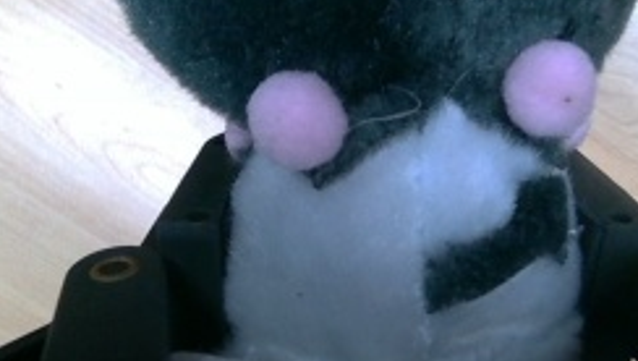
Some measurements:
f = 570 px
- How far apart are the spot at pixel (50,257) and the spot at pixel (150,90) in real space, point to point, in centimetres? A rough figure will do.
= 11
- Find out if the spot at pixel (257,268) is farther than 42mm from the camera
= yes
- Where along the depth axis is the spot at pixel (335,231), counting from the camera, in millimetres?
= 70
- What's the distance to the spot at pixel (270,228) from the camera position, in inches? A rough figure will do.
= 3
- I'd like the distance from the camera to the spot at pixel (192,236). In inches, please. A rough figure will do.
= 3
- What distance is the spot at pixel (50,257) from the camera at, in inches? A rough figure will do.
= 13
